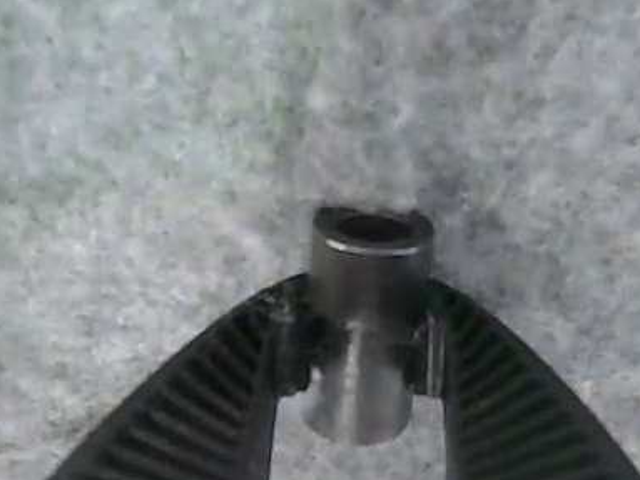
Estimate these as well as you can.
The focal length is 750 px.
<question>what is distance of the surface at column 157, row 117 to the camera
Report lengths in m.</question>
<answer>0.118 m.</answer>
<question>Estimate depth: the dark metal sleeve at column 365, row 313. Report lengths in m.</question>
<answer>0.107 m.</answer>
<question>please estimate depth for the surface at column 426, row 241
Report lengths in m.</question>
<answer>0.108 m.</answer>
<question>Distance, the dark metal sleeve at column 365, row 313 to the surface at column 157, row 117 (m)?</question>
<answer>0.044 m.</answer>
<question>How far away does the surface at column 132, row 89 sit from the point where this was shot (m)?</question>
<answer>0.117 m.</answer>
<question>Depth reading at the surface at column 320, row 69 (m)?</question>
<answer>0.110 m.</answer>
